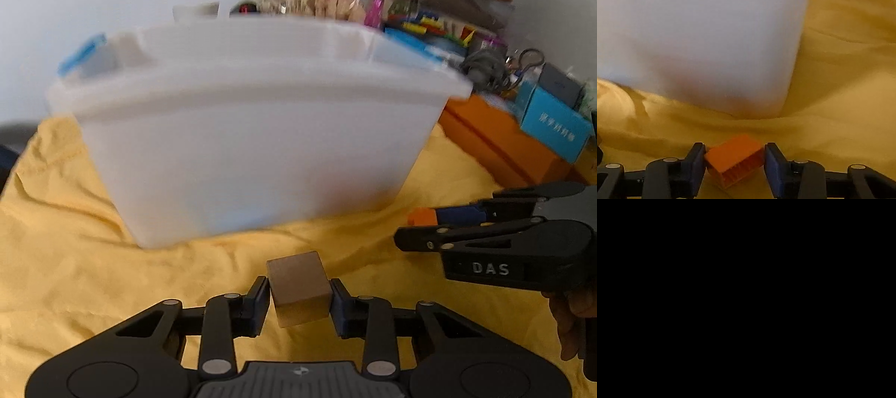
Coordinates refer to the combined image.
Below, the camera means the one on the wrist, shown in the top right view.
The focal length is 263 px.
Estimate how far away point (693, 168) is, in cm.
10.1
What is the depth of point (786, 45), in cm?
14.6
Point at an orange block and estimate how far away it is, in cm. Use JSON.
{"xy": [734, 162], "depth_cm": 13.0}
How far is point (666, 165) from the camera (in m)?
0.093
